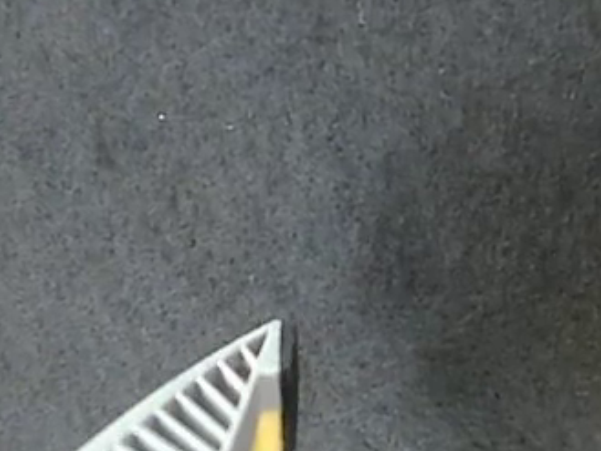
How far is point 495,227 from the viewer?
0.486 ft

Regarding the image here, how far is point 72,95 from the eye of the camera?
7.86 inches

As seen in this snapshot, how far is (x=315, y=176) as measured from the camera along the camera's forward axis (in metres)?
0.166

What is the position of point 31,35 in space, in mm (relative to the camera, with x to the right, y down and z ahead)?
(-65, -46, 205)

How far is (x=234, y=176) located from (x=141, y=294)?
3.7 cm

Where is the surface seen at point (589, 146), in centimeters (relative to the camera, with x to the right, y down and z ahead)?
(5.0, -1.4, 14.1)

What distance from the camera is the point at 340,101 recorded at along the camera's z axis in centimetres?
16.6

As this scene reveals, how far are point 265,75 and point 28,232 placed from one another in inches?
2.95

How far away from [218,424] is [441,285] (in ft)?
0.198

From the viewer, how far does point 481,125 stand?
0.150 m

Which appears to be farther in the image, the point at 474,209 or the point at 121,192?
the point at 121,192

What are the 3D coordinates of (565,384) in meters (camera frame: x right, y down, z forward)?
(0.047, 0.028, 0.144)

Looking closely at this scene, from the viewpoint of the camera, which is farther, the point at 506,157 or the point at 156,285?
the point at 156,285

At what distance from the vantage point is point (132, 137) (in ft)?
0.628

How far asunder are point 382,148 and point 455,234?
0.073ft

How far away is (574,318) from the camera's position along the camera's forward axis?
0.475 ft

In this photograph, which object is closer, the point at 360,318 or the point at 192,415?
the point at 192,415

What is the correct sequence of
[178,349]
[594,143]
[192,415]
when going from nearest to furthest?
[192,415] < [594,143] < [178,349]

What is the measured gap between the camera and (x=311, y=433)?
0.555ft

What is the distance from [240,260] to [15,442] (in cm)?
7.9

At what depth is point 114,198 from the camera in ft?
0.637

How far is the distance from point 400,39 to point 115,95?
71 mm

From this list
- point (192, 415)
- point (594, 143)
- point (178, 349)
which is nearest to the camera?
point (192, 415)
